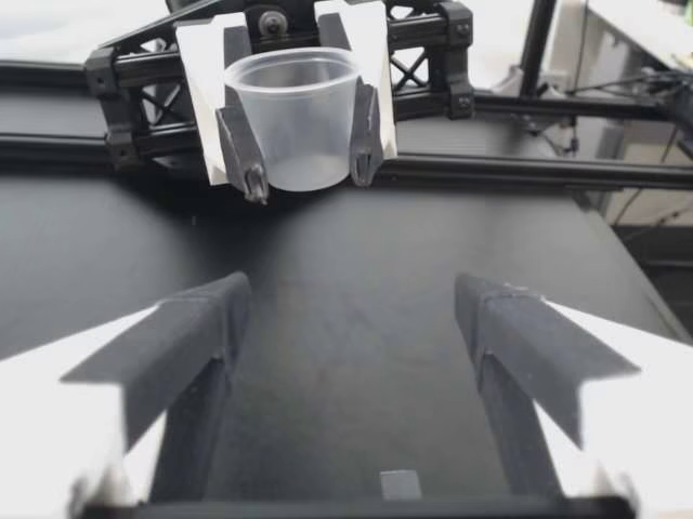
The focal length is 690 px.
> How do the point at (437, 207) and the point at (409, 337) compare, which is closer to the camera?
the point at (409, 337)
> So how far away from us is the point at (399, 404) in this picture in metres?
0.384 metres
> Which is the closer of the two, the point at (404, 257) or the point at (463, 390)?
the point at (463, 390)
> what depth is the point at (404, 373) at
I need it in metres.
0.405 metres
